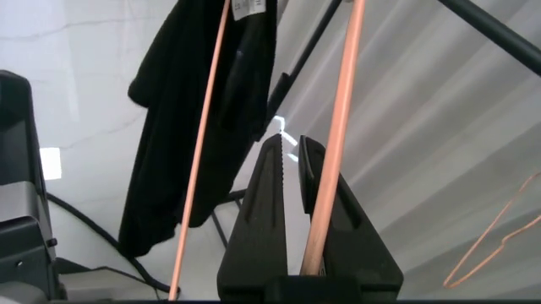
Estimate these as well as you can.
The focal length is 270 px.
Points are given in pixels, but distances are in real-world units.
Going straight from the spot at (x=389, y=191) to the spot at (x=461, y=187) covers 0.301 meters.
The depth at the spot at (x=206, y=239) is 1.163 meters.
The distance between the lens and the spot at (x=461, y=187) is 0.983 meters.
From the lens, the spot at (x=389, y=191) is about 1.235 meters away.
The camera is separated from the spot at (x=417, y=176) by 1.116 meters.
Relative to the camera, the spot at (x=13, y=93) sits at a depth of 0.385 meters.
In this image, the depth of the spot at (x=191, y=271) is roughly 1.061 meters.
